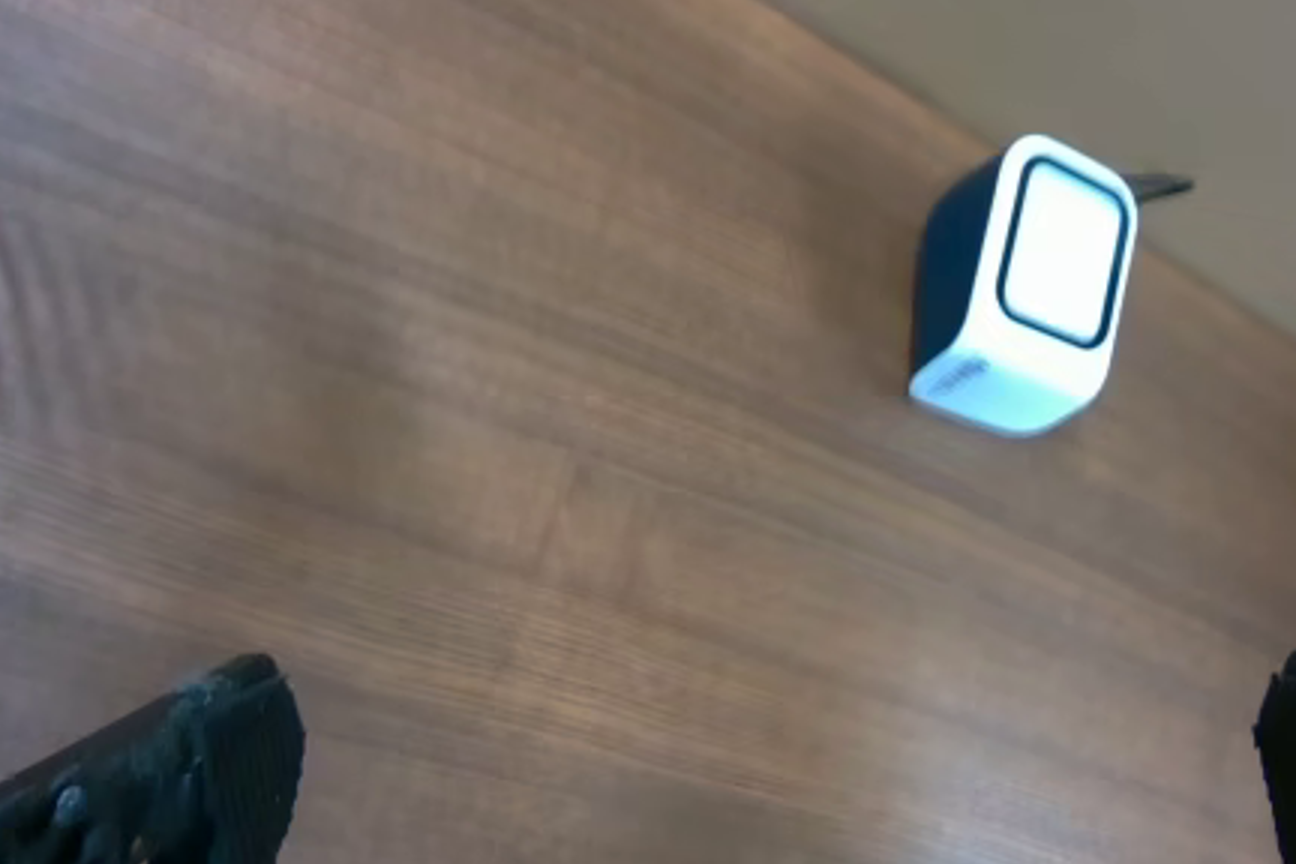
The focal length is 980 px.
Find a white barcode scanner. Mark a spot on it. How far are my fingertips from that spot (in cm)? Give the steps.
Where the fingertips would meet: at (774, 706), depth ≈ 9.5 cm
White barcode scanner: at (1033, 226), depth ≈ 45.5 cm
Forward = object depth - fingertip depth = 45.5 - 9.5 = 36.0 cm
Right of the fingertips ≈ 11.7 cm
Down from the fingertips ≈ -9.7 cm
Distance = √(forward² + right² + down²) = √(36.0² + 11.7² + (-9.7)²) = 39.1 cm
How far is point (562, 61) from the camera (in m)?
0.45
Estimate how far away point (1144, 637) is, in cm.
51.4
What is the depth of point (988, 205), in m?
0.46
